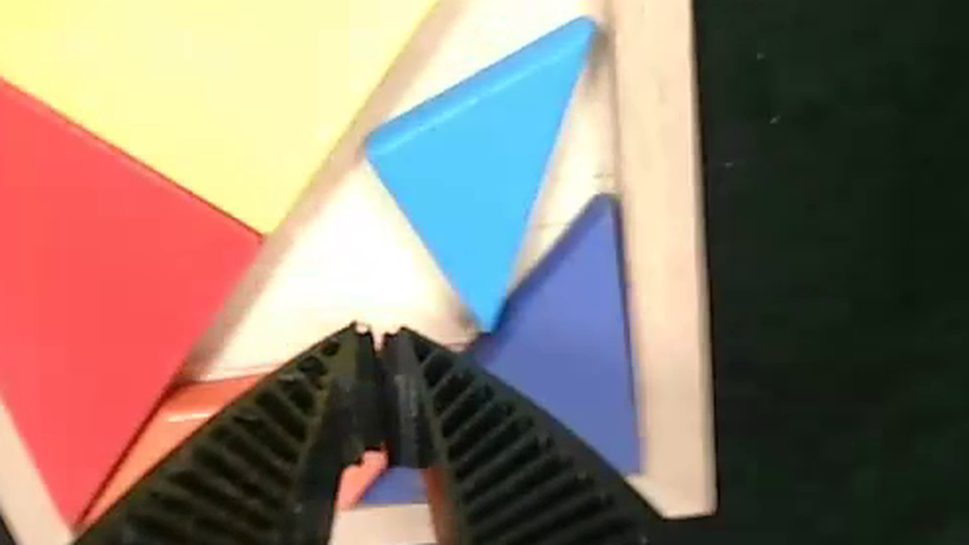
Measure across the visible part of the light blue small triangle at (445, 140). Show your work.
Real size ~ 2.4 cm
Edge pixels: (389, 121), (548, 177)
Size in pixels = sqrt((548 - 389)**2 + (177 - 121)**2) = 169 px
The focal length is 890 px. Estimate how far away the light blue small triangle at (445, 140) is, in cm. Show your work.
Distance from the camera = focal length * real size / size in pixels = 890 * 2.4 / 169 = 12.6 cm
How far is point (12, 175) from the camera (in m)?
0.127
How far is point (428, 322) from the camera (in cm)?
14.4
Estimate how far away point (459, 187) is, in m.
0.127
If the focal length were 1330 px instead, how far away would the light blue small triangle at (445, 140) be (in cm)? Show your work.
Distance from the camera = focal length * real size / size in pixels = 1330 * 2.4 / 169 = 18.9 cm
